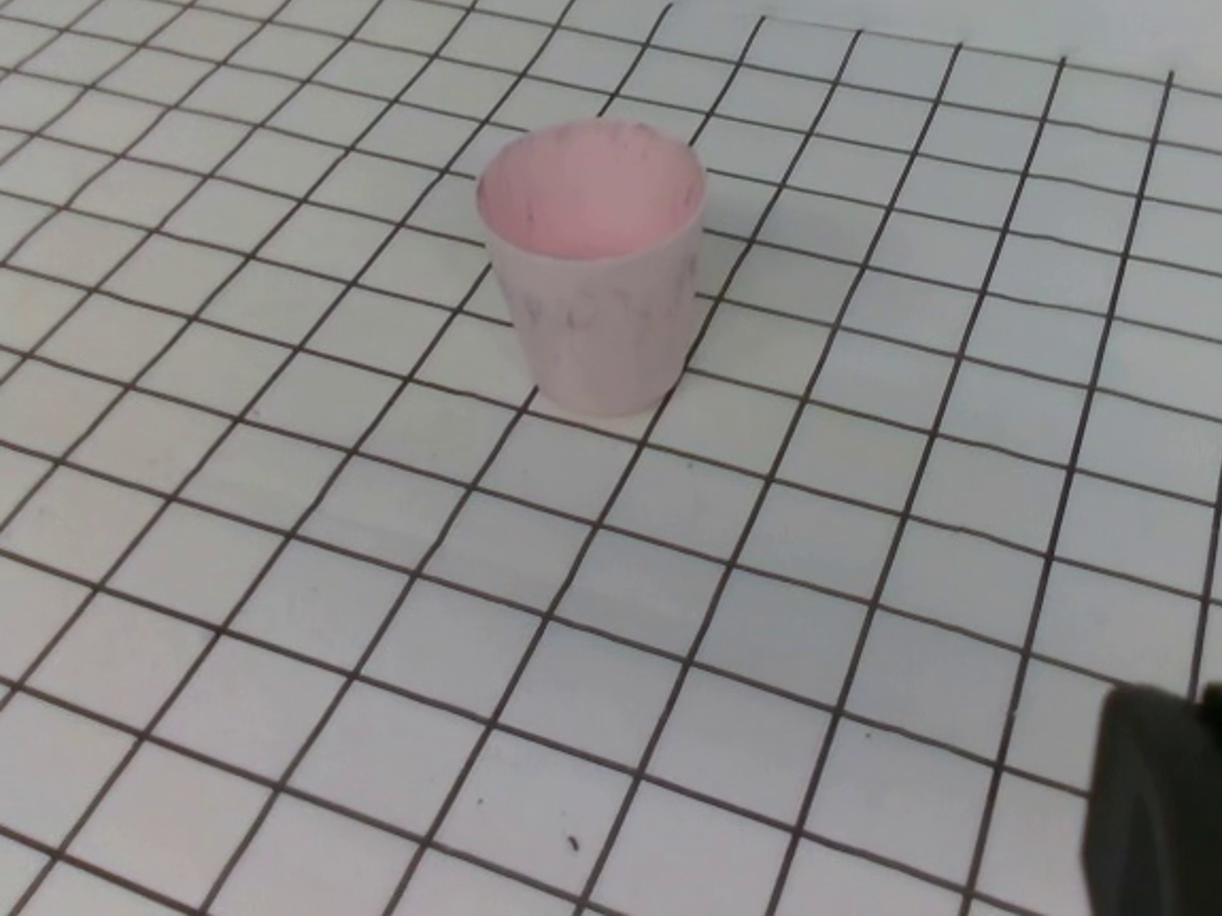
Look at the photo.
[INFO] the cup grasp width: 2.7 inches
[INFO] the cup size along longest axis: 4.2 inches
